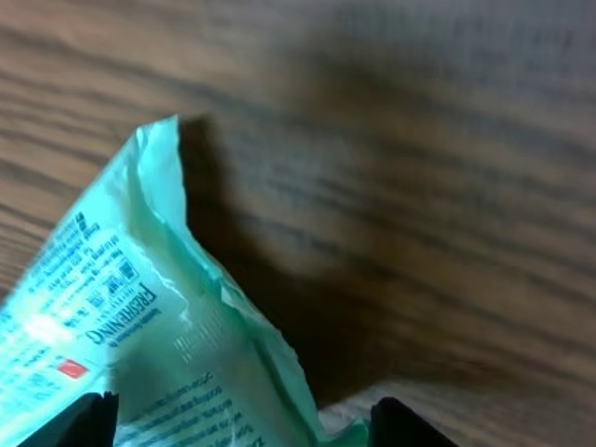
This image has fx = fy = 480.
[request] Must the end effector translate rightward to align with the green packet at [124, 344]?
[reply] nope
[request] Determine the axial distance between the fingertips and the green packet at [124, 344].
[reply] 9mm
